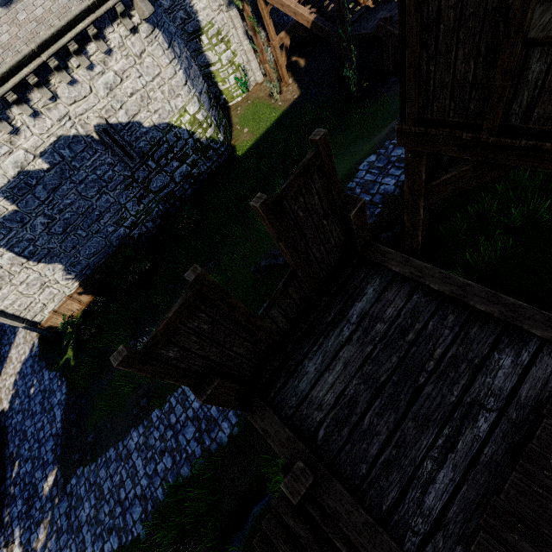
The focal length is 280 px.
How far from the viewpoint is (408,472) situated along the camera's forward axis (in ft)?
10.00

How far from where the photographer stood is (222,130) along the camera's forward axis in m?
17.2

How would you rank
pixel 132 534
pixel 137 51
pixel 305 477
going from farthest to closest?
pixel 137 51, pixel 132 534, pixel 305 477

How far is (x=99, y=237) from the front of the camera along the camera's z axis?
14539 millimetres

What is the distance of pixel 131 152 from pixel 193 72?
5.93 m

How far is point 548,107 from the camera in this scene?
280 cm

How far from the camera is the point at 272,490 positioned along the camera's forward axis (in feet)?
18.9

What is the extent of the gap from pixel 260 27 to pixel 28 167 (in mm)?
17889

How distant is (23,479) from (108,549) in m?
5.97

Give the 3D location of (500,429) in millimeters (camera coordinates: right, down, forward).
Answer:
(2388, 1636, 2934)

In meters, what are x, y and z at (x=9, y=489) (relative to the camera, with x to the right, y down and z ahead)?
(-10.80, 8.66, 11.20)

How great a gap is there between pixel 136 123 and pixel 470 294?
614 inches

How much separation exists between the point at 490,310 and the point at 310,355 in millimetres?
2383

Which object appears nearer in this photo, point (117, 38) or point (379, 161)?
point (379, 161)

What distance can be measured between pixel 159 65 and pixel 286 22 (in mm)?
13309

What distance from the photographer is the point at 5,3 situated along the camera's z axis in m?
9.07

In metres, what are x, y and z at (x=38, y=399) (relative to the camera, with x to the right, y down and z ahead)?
(-11.33, 5.90, 13.16)

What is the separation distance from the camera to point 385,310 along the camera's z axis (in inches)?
158

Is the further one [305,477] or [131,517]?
[131,517]

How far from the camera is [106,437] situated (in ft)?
33.5

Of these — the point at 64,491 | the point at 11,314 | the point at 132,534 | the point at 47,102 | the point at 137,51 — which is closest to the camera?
the point at 132,534

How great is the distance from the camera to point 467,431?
9.93 feet

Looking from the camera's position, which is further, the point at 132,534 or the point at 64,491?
the point at 64,491
